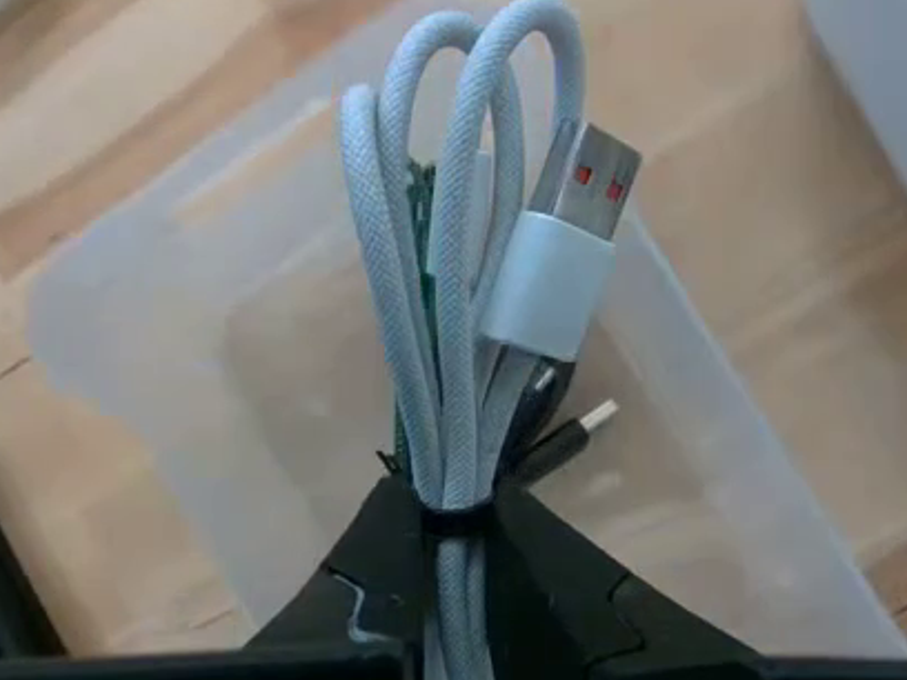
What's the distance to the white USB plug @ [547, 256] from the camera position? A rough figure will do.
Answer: The white USB plug @ [547, 256] appears at a camera distance of 10 centimetres.
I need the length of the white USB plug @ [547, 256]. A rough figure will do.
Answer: The real-world length of the white USB plug @ [547, 256] comes to approximately 3 centimetres.
